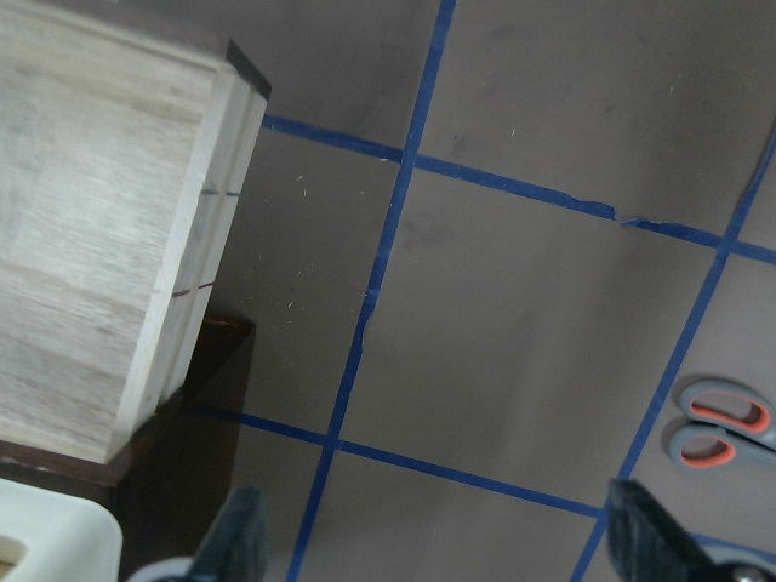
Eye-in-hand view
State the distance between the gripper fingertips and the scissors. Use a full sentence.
The gap from the gripper tips to the scissors is around 39.2 centimetres.
